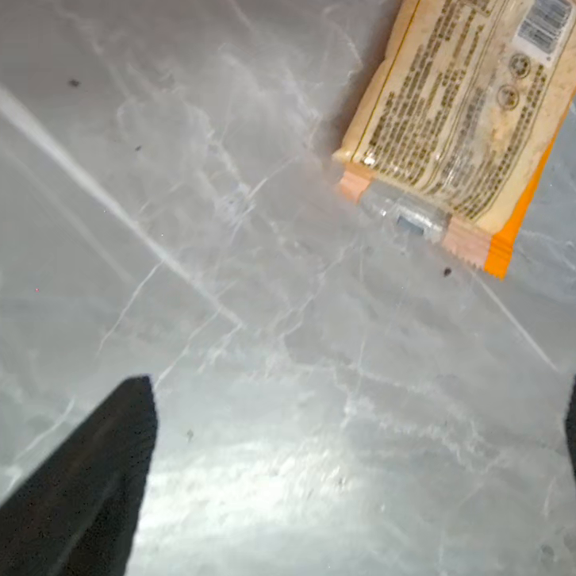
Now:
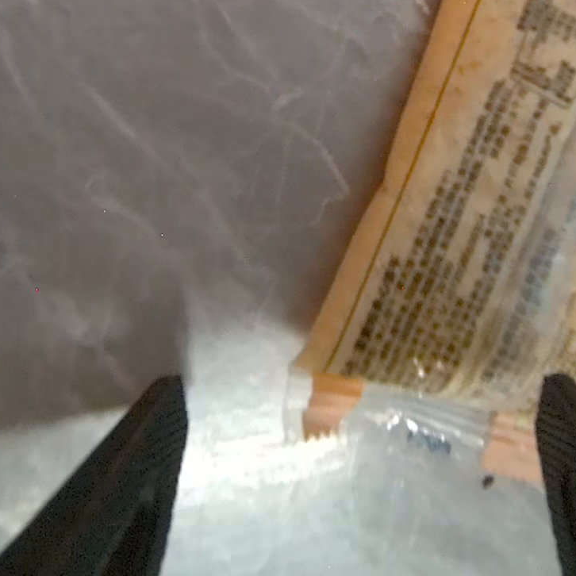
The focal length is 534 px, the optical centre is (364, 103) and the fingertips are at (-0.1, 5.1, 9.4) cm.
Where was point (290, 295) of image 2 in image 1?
[328, 127]
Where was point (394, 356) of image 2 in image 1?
[391, 152]
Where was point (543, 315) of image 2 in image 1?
[477, 139]
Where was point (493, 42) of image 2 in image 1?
out of view
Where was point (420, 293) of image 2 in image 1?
[406, 115]
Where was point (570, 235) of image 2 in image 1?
[491, 93]
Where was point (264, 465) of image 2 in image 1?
[308, 237]
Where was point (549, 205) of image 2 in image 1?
[478, 74]
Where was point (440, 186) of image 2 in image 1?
[417, 53]
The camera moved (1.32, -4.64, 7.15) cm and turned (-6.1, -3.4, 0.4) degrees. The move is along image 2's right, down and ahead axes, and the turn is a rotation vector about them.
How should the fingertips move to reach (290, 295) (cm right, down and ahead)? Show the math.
In image 1: (328, 127)
Lens distortion: small
Corrected for the turn = (328, 127) rotated by (6.1, 3.4, -0.4) degrees = (360, 70)
Shift in y = 70 - 295 = -225 px
Pixels from centre = 70 - 103 = -33 px
Depth = (focal length * move down - pixels from centre * move ahead) / shift = (534 * (-4.64) - (-33) * 7.15) / (-225) = (-2477.76 - (-235.95)) / (-225) = -2241.81 / (-225) = 10.0 cm
Right of the camera ~ -1.4 cm
Down from the camera ~ 3.4 cm
From the fingertips = (right, down, depth) - fingertips = (-1.4, 3.4, 10.0) - (-0.1, 5.1, 9.4) = (-1.3, -1.7, 0.6) cm
Between the fingers? maybe
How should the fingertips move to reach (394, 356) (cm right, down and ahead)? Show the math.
In image 1: (391, 152)
Lens distortion: small
Corrected for the turn = (391, 152) rotated by (6.1, 3.4, -0.4) degrees = (423, 95)
Shift in y = 95 - 356 = -261 px
Pixels from centre = 95 - 103 = -8 px
Depth = (focal length * move down - pixels from centre * move ahead) / shift = (534 * (-4.64) - (-8) * 7.15) / (-261) = (-2477.76 - (-57.2)) / (-261) = -2420.56 / (-261) = 9.3 cm
Right of the camera ~ 0.5 cm
Down from the camera ~ 4.1 cm
From the fingertips = (right, down, depth) - fingertips = (0.5, 4.1, 9.3) - (-0.1, 5.1, 9.4) = (0.6, -1.0, -0.1) cm
Between the fingers? yes
